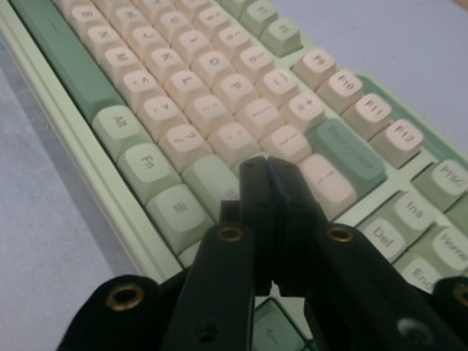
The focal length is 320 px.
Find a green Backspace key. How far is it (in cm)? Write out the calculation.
Position in the image: (345, 155)
Opposite edges: (318, 123), (376, 185)
Span in the image = sqrt((376 - 318)**2 + (185 - 123)**2) = 85 px
True span ~ 3.7 cm
Depth = focal length * true span / span in the image = 320 * 3.7 / 85 = 13.9 cm
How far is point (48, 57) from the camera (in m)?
0.152
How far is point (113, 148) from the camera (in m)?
0.128
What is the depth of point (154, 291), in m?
0.061
